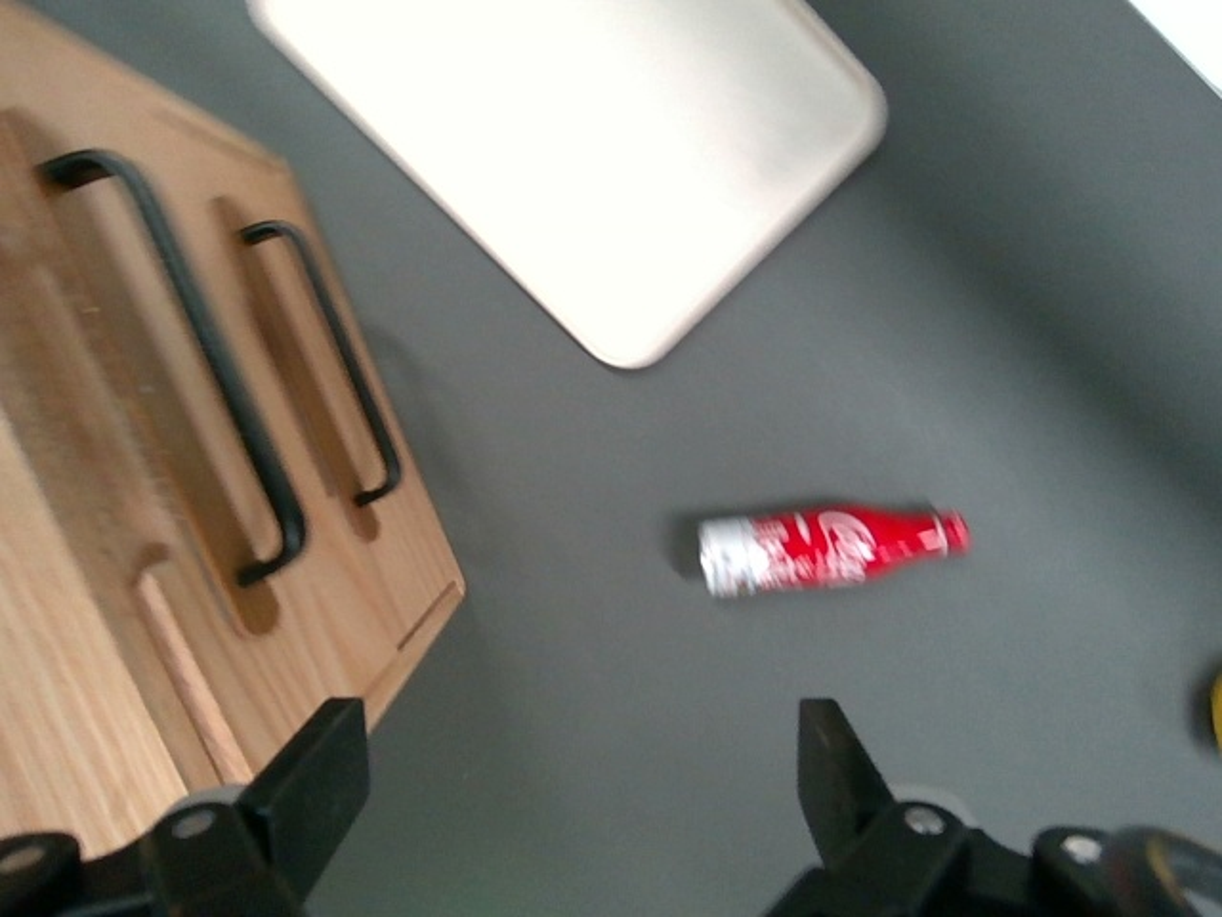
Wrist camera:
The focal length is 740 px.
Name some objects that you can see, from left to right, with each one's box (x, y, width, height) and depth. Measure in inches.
1. wooden cabinet: [0, 0, 464, 854], 11.6 in
2. white rectangular tray: [250, 0, 636, 369], 20.4 in
3. red coca-cola bottle: [699, 504, 271, 94], 20.4 in

